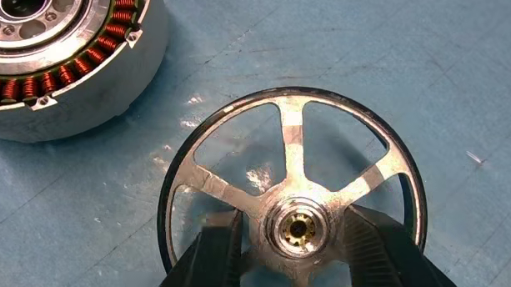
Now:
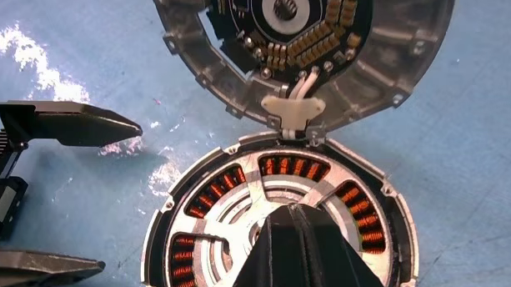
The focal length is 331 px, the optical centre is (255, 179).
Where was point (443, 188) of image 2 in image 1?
[234, 4]
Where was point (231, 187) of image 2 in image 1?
out of view
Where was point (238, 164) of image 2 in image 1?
out of view
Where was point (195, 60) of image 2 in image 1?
out of view
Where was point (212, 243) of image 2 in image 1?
out of view
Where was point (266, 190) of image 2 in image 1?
out of view
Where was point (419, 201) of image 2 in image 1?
[209, 12]
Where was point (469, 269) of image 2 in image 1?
[231, 72]
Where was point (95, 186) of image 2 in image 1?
out of view
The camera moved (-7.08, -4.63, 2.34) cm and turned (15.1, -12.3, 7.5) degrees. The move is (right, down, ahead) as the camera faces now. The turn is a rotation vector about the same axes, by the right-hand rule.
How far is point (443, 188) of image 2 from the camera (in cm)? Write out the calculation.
In image 1: (234, 4)
Lens distortion: small
Corrected for the turn = (234, 4) rotated by (-15.1, 12.3, -7.5) degrees = (289, 103)
Parallax in x = 289 - 443 = -154 px
Pixels from centre = 289 - 255 = 34 px
Depth = (focal length * move right - pixels from centre * move ahead) / parallax = (331 * (-7.08) - 34 * 2.34) / (-154) = (-2343.48 - 79.56) / (-154) = -2423.04 / (-154) = 15.7 cm
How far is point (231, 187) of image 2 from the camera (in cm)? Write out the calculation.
In image 1: out of view, so can't triangulate
Estimated depth ≈ 12.8 cm
